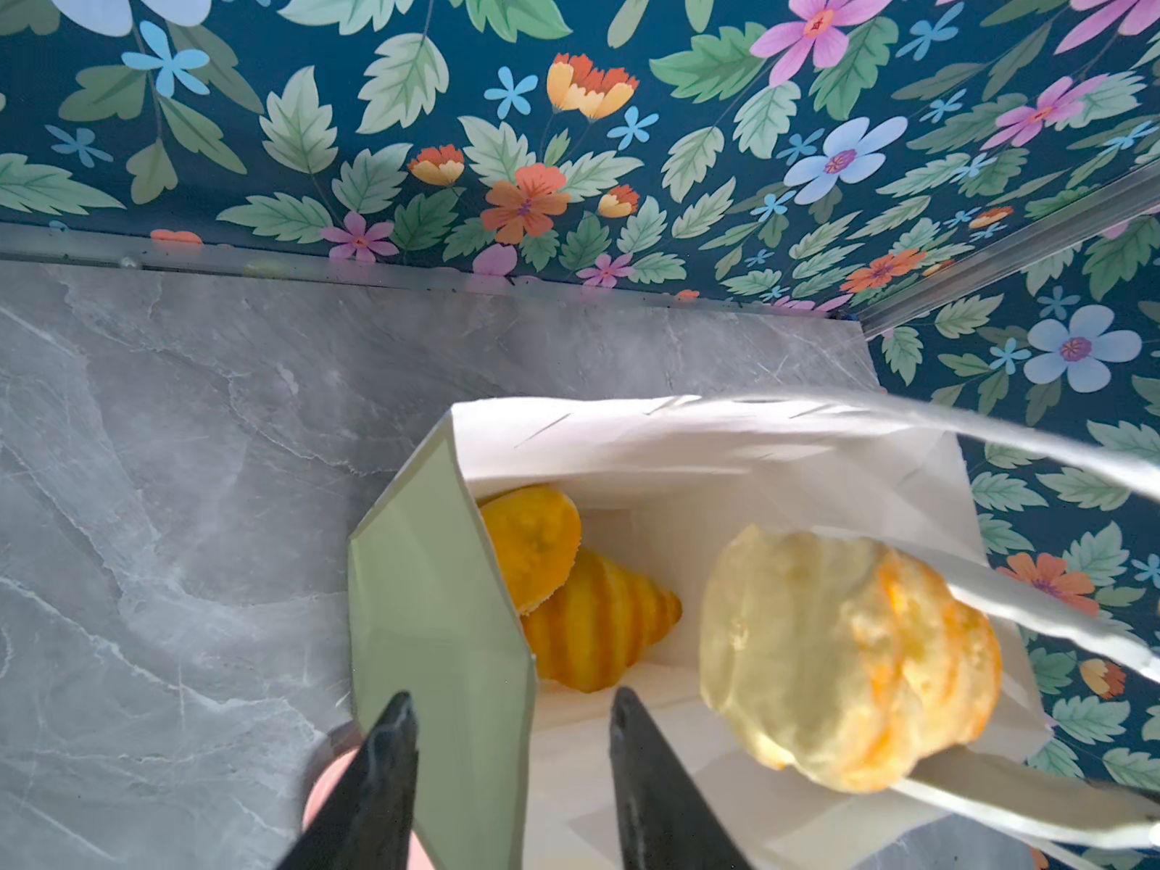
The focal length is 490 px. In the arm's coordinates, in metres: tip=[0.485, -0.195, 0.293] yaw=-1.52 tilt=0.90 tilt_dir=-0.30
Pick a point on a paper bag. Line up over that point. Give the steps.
Paper bag: pixel (518, 810)
Going straight down, the gripper lands at: (507, 719)
Offset right in the picture: about 0.005 m
Offset up in the picture: about -0.017 m
Picture right, in the arm's axes = (cos(yaw), sin(yaw)) = (cos(-1.52), sin(-1.52)) = (0.051, -0.999)
Picture up, in the arm's axes = (-sin(yaw), cos(yaw)) = (0.999, 0.051)
Move = offset right * picture right + offset up * picture up = 0.005 * (0.051, -0.999) + (-0.017) * (0.999, 0.051) = (-0.017, -0.006) m
Target = tip + move = (0.485, -0.195) + (-0.017, -0.006) = (0.468, -0.201) m
Length of the move = sqrt((-0.017)^2 + (-0.006)^2) = 0.018 m
Lined up already (within 0.02 m)? 0.018 < 0.02, so yes
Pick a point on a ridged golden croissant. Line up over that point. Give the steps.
Ridged golden croissant: pixel (610, 611)
Going straight down, the gripper lands at: (507, 719)
Offset right in the picture: about 0.132 m
Offset up in the picture: about 0.027 m
Picture right, in the arm's axes = (cos(yaw), sin(yaw)) = (cos(-1.52), sin(-1.52)) = (0.051, -0.999)
Picture up, in the arm's axes = (-sin(yaw), cos(yaw)) = (0.999, 0.051)
Move = offset right * picture right + offset up * picture up = 0.132 * (0.051, -0.999) + 0.027 * (0.999, 0.051) = (0.034, -0.130) m
Target = tip + move = (0.485, -0.195) + (0.034, -0.130) = (0.519, -0.325) m
Length of the move = sqrt(0.034^2 + (-0.130)^2) = 0.134 m
Lined up already (within 0.02 m)? 0.134 >= 0.02, so no
